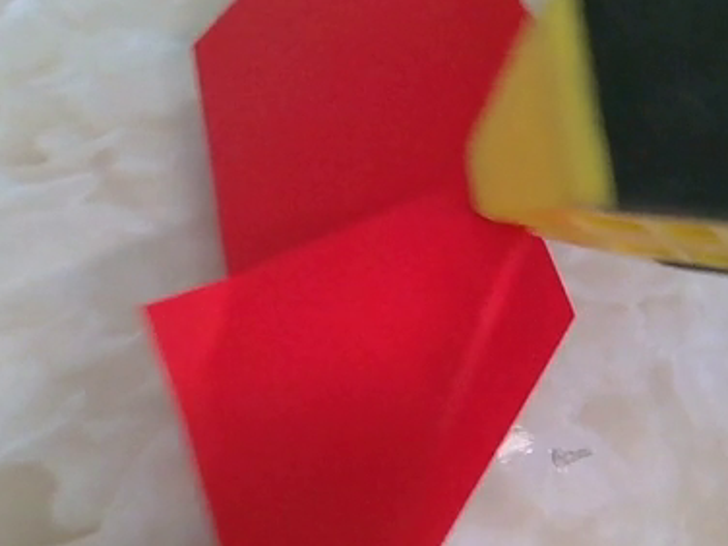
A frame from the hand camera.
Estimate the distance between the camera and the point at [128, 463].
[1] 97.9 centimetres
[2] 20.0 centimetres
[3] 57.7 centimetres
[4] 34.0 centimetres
[2]
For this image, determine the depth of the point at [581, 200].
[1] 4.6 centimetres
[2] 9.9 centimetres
[2]
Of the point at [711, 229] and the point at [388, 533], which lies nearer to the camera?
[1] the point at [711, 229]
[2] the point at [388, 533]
[1]
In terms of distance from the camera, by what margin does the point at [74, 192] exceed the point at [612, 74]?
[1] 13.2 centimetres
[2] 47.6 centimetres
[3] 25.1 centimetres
[1]
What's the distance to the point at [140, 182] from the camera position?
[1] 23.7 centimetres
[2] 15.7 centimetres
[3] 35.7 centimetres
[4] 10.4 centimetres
[1]
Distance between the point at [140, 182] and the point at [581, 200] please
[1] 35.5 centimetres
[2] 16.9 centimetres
[2]
